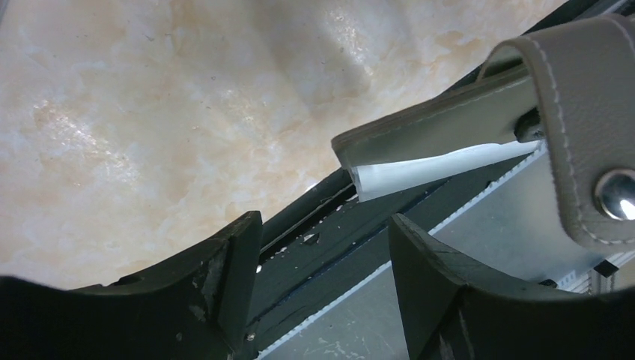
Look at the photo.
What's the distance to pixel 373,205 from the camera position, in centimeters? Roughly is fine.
35

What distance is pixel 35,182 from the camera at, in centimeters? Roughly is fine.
23

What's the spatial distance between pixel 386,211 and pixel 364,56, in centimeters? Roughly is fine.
17

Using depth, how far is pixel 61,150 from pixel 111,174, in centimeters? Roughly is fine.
3

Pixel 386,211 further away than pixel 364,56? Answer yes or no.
Yes.

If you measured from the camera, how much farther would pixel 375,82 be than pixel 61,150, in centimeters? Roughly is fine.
6

